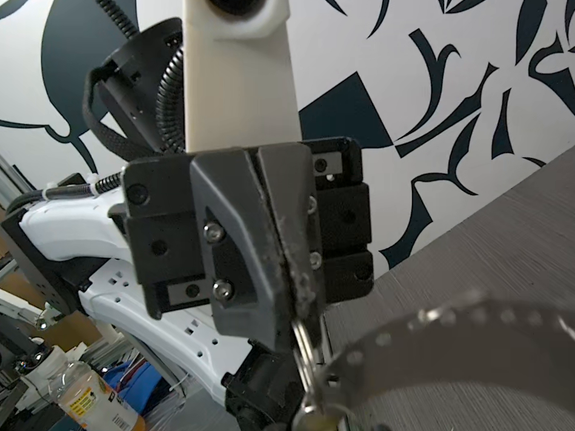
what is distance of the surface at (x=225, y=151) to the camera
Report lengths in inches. Estimated at 6.1 inches.
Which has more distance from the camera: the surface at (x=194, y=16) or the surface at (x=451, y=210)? the surface at (x=451, y=210)
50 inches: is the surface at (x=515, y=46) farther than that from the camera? no
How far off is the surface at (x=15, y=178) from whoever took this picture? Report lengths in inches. 26.9 inches, roughly.
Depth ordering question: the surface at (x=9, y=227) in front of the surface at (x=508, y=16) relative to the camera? yes
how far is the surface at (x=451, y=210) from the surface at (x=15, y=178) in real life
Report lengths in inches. Best guess: 28.8 inches.
